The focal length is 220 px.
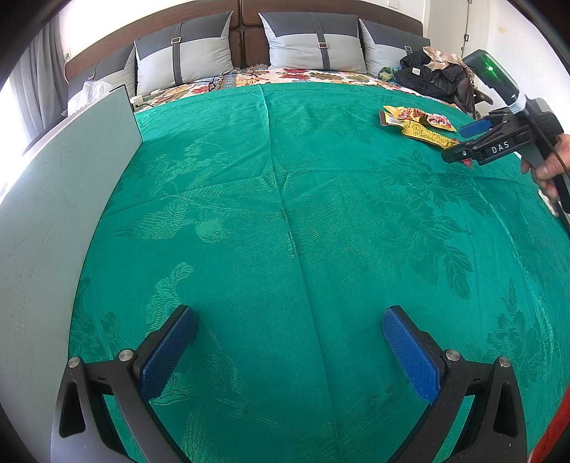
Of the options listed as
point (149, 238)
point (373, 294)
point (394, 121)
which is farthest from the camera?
point (394, 121)

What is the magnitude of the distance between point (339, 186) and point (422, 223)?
0.076 metres

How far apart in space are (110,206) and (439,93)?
4.703 feet

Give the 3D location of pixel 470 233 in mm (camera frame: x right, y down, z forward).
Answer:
(164, -11, 147)

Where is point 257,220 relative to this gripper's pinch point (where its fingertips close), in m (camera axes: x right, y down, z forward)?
(-0.021, -0.052, 0.022)

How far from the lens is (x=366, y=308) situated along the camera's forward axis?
0.375ft

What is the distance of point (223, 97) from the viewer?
0.345 meters

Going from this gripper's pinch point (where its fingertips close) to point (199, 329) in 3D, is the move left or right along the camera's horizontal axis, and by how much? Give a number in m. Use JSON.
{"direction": "left", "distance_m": 0.048}

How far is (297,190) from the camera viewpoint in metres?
0.171

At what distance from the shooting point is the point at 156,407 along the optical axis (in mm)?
78

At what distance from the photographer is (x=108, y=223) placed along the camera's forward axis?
0.510 feet

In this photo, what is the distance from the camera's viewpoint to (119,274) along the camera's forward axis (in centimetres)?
12.5

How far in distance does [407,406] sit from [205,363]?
0.109m

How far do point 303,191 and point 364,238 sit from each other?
0.061m

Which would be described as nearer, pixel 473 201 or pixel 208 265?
pixel 208 265

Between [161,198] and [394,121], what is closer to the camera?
[161,198]

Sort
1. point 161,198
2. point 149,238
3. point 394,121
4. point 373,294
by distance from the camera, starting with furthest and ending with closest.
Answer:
1. point 394,121
2. point 161,198
3. point 149,238
4. point 373,294

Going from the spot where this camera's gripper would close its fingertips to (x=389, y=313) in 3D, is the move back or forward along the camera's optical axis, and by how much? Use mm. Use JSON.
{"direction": "back", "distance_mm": 29}

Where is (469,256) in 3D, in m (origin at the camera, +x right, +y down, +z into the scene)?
(0.146, 0.009, 0.133)

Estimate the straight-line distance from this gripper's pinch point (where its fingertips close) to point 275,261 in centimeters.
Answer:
2.6

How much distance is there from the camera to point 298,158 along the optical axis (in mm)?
199

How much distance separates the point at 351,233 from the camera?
0.478ft

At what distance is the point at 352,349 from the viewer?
101mm

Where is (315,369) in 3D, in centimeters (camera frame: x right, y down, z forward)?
(1.4, 6.1, 9.6)

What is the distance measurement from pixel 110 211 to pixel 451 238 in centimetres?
31.2

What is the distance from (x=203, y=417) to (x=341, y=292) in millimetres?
103

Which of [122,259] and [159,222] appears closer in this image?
[122,259]
